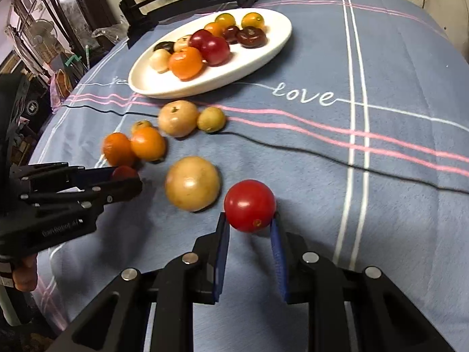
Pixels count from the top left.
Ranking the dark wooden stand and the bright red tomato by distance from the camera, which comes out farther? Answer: the dark wooden stand
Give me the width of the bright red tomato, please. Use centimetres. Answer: 2.9 cm
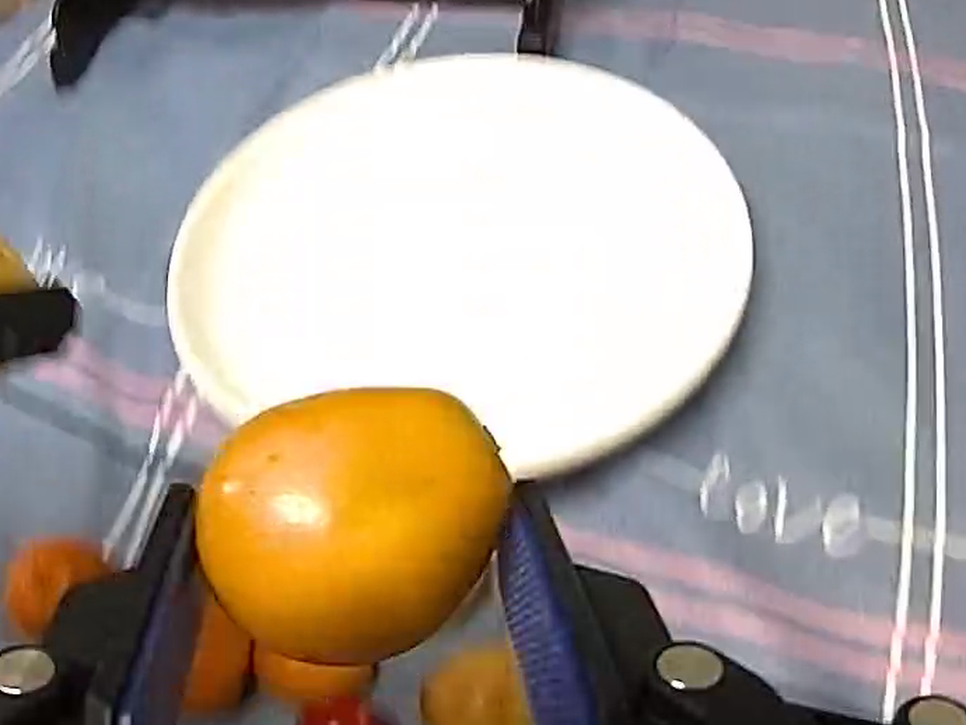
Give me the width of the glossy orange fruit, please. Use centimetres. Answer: 4.1 cm
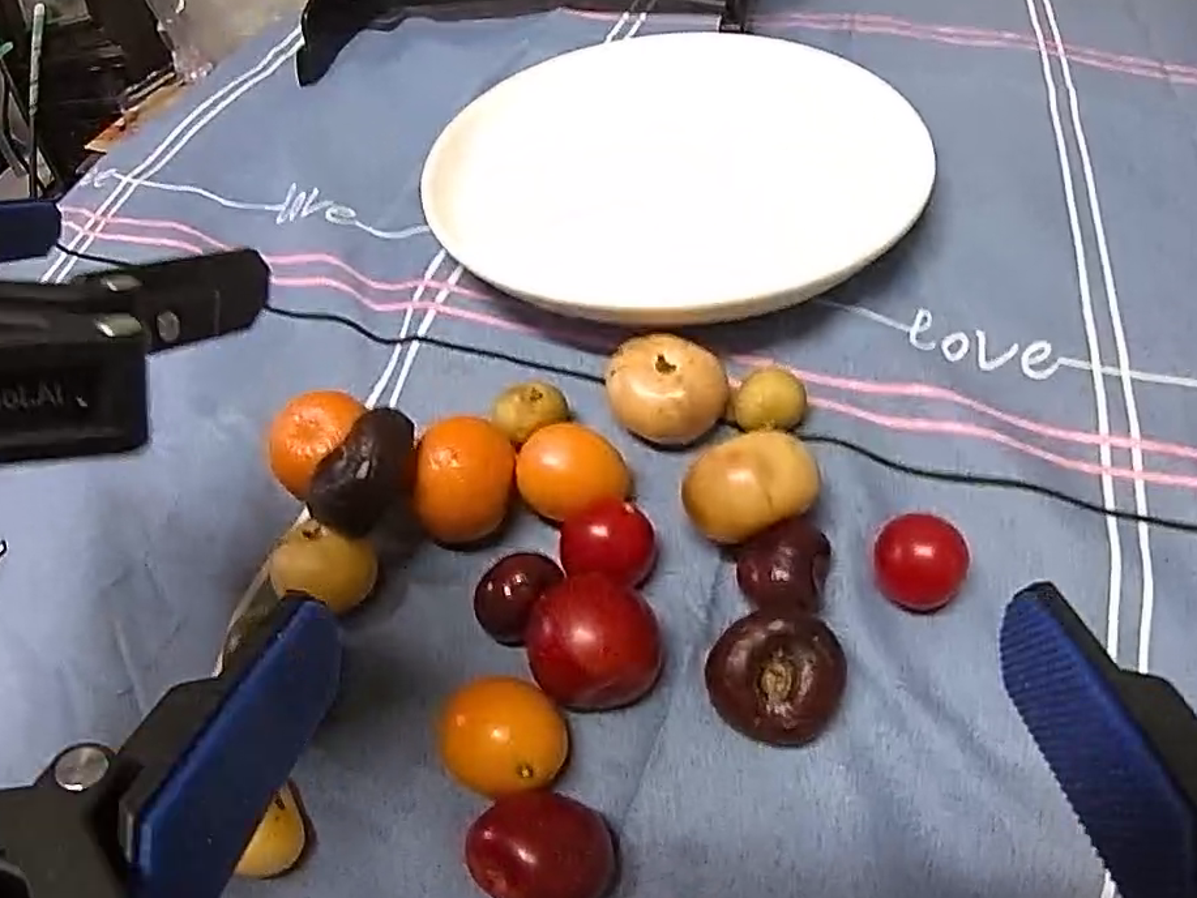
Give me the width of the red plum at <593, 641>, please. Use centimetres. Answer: 4.0 cm
